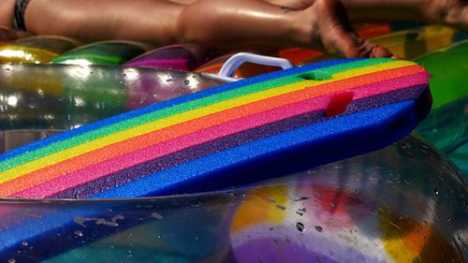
Question: The white plastic handle — depth in feet? Don't use digits.
Answer: Five feet.

